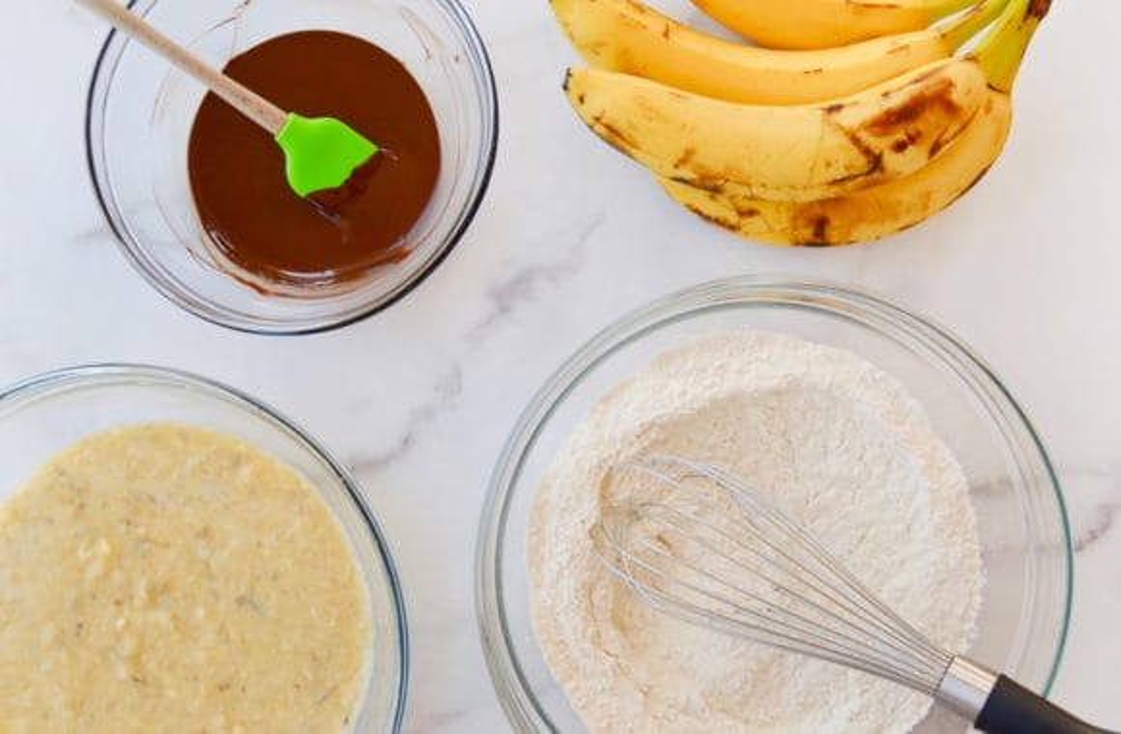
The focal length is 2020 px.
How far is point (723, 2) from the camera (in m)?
0.898
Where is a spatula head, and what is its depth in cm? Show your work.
Position in the image: (321, 153)
Opposite edges: (285, 153), (375, 151)
Size in the image = √((375 - 285)² + (153 - 151)²) = 90 px
Physical size ≈ 4.0 cm
Distance from the camera = focal length · physical size / size in the image = 2020 · 4.0 / 90 = 89.8 cm
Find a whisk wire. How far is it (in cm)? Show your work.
Position in the image: (760, 570)
Opposite edges: (609, 508), (942, 675)
Size in the image = √((942 - 609)² + (675 - 508)²) = 373 px
Physical size ≈ 16.4 cm
Distance from the camera = focal length · physical size / size in the image = 2020 · 16.4 / 373 = 88.8 cm
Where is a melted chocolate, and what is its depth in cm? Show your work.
Position in the image: (329, 215)
Opposite edges: (240, 267), (389, 55)
Size in the image = √((389 - 240)² + (267 - 55)²) = 259 px
Physical size ≈ 11.8 cm
Distance from the camera = focal length · physical size / size in the image = 2020 · 11.8 / 259 = 92.0 cm
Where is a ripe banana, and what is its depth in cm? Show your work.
Position in the image: (781, 132)
Opposite edges: (596, 132), (963, 128)
Size in the image = √((963 - 596)² + (132 - 128)²) = 367 px
Physical size ≈ 15.5 cm
Distance from the camera = focal length · physical size / size in the image = 2020 · 15.5 / 367 = 85.3 cm
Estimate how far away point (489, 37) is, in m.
0.927
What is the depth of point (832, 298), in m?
0.911
